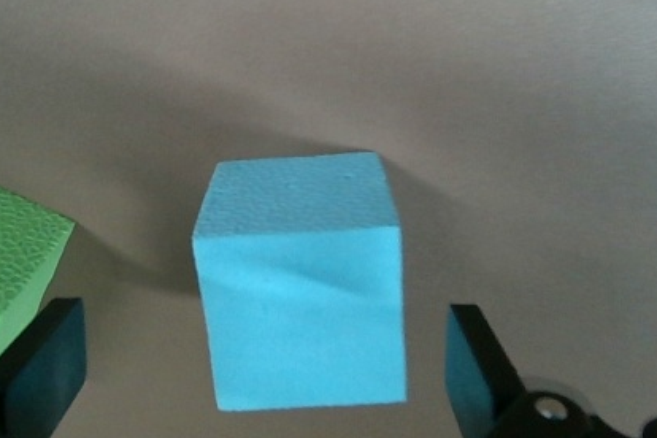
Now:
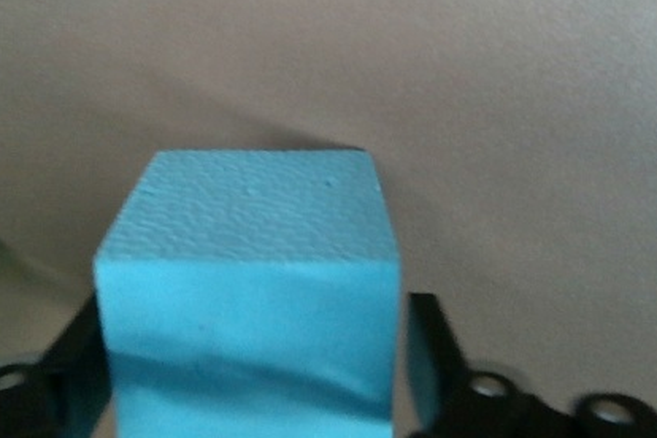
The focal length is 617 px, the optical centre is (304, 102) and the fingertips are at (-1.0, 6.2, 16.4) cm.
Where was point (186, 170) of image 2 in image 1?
[242, 175]
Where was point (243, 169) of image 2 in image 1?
[284, 171]
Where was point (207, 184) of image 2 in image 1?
[259, 184]
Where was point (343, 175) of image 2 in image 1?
[358, 170]
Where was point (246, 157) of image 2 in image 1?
[285, 163]
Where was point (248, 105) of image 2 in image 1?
[284, 121]
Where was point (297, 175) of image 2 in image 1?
[324, 173]
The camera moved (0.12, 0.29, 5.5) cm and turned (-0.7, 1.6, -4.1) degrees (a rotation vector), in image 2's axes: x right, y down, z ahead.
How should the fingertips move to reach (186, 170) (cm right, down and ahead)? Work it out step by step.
Same point in image 1: (242, 175)
Lens distortion: small
With the camera's turn undone = (242, 175) rotated by (0.7, -1.6, 4.1) degrees = (220, 162)
Disparity in x = 220 - 186 = 34 px
Pixels from centre = 220 - 304 = -84 px
Depth = (focal length * move right - pixels from centre * move ahead) / disparity = (617 * 0.12 - (-84) * 5.5) / 34 = (74.04 - (-462)) / 34 = 536.04 / 34 = 15.8 cm
Right of the camera = (x - centre x) * depth / focal length = (186 - 304) * 15.8 / 617 = -3.0 cm
Down from the camera = (y - centre y) * depth / focal length = (170 - 102) * 15.8 / 617 = 1.7 cm
Offset = (right, down, depth) - fingertips = (-3.0, 1.7, 15.8) - (-1.0, 6.2, 16.4) = (-2.0, -4.5, -0.6) cm
Would the fingertips close on that exact spot? no
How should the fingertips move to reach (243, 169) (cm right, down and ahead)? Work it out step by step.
Same point in image 1: (284, 171)
Lens distortion: small
With the camera's turn undone = (284, 171) rotated by (0.7, -1.6, 4.1) degrees = (262, 161)
Disparity in x = 262 - 243 = 19 px
Pixels from centre = 262 - 304 = -42 px
Depth = (focal length * move right - pixels from centre * move ahead) / disparity = (617 * 0.12 - (-42) * 5.5) / 19 = (74.04 - (-231)) / 19 = 305.04 / 19 = 16.1 cm
Right of the camera = (x - centre x) * depth / focal length = (243 - 304) * 16.1 / 617 = -1.6 cm
Down from the camera = (y - centre y) * depth / focal length = (169 - 102) * 16.1 / 617 = 1.7 cm
Offset = (right, down, depth) - fingertips = (-1.6, 1.7, 16.1) - (-1.0, 6.2, 16.4) = (-0.6, -4.5, -0.3) cm
Would the fingertips close on that exact spot? no
